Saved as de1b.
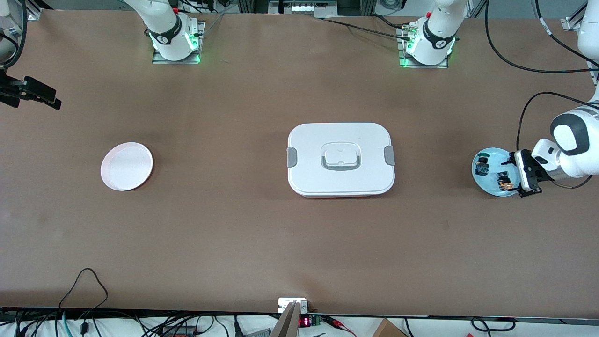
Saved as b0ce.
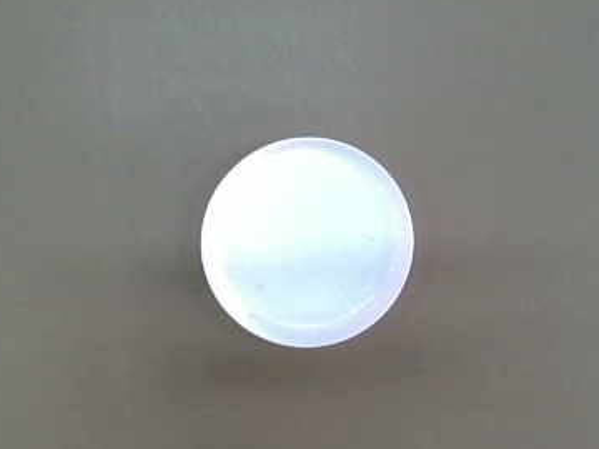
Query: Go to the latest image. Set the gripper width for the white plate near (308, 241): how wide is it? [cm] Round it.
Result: roughly 19 cm
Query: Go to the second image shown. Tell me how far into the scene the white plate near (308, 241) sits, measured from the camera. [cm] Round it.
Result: roughly 57 cm
